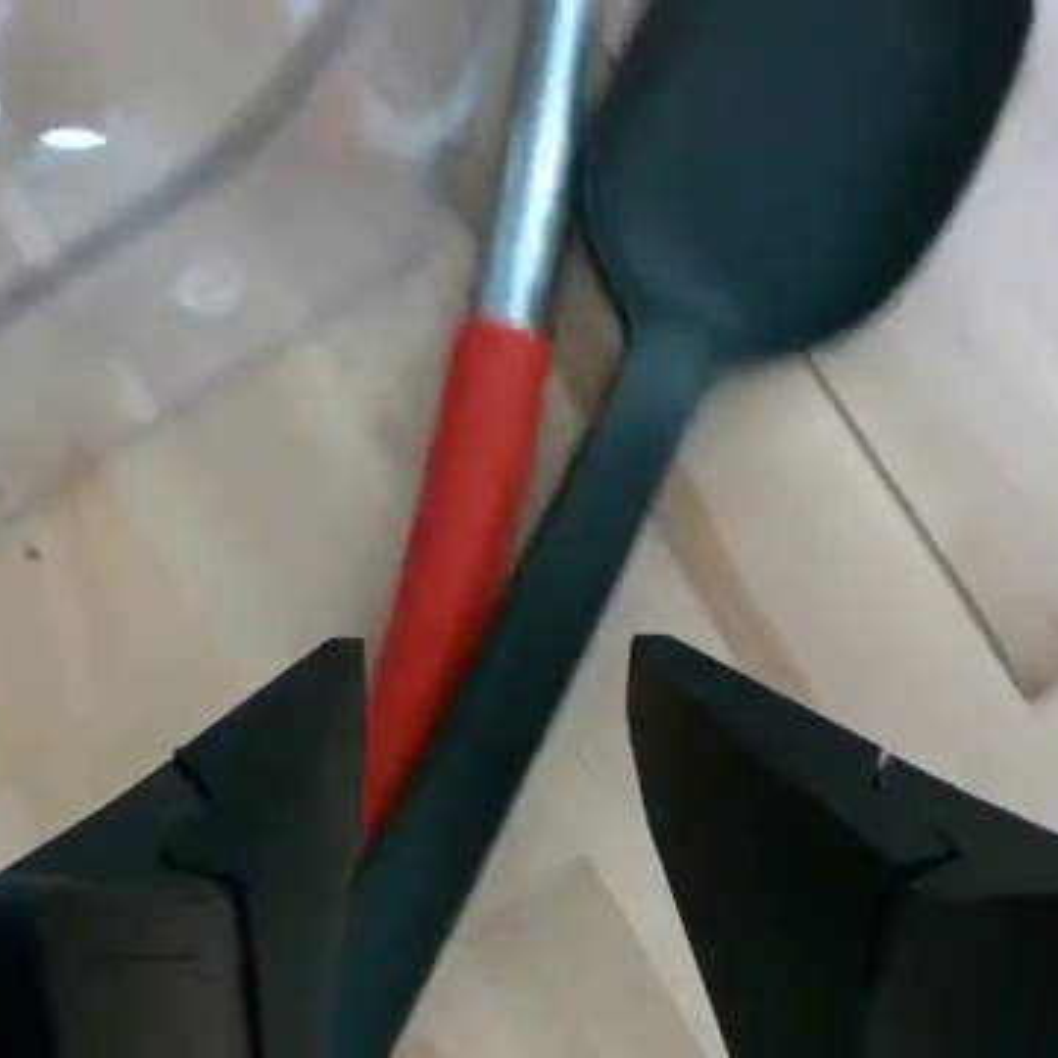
Prompt: If the wrist camera were rolled a half turn about its viewing axis before the shot, which side of the black spoon seen at 786,133 would the red handle seen at 459,504 appear on, right or left?
Response: Right

Prompt: Does nudging the black spoon seen at 786,133 toward the left edge of the picture mean closing in on the red handle seen at 459,504 sideways?
Response: Yes

